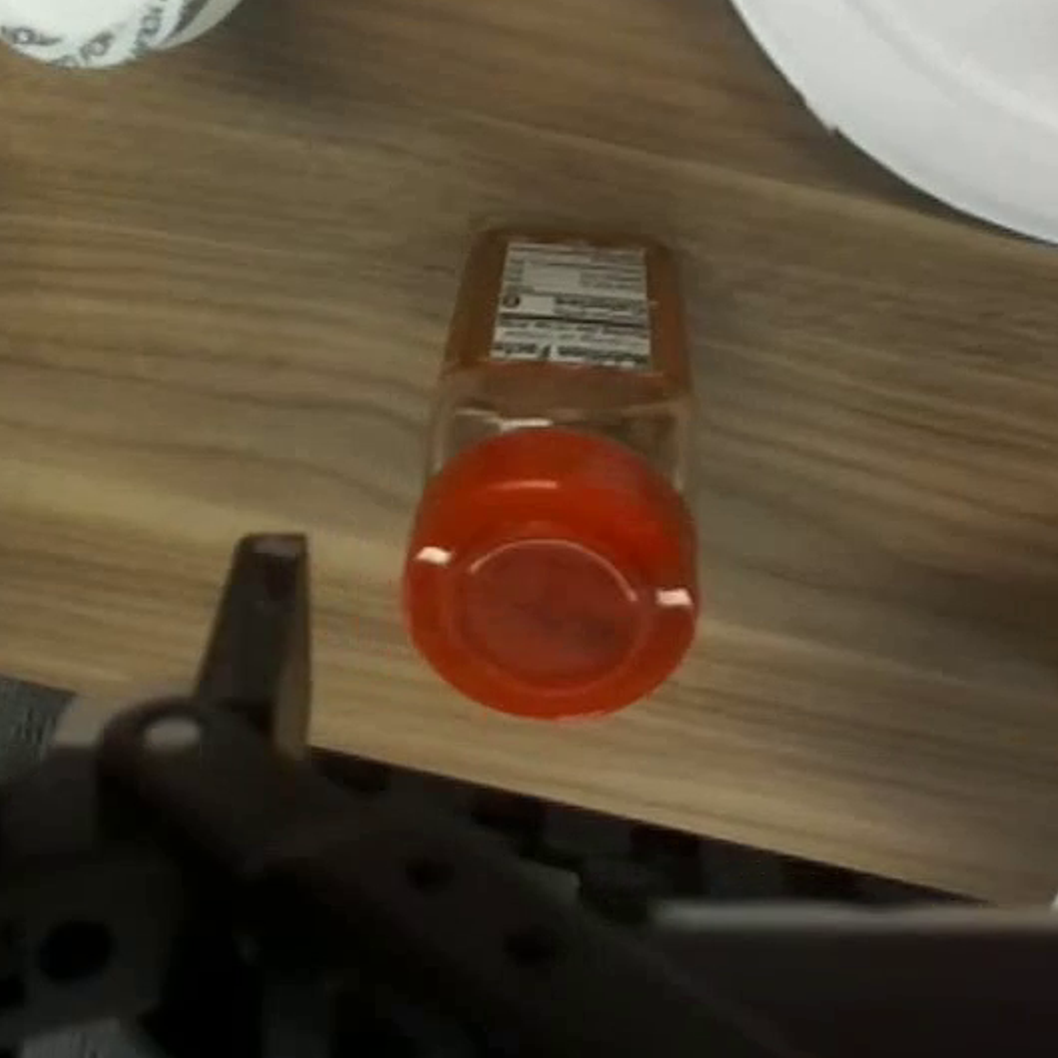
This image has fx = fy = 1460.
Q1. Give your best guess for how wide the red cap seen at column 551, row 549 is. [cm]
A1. approx. 4.1 cm

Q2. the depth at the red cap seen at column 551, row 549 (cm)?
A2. approx. 20.8 cm

